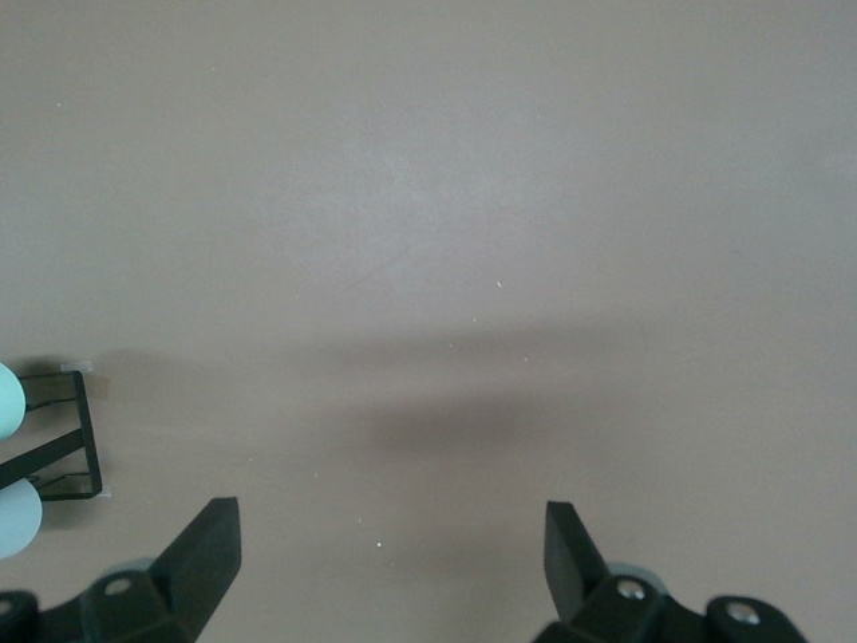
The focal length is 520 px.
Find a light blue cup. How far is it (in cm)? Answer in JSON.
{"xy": [14, 402], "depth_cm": 43.2}
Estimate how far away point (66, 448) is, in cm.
49.2
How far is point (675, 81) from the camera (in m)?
0.483
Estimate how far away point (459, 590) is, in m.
0.549
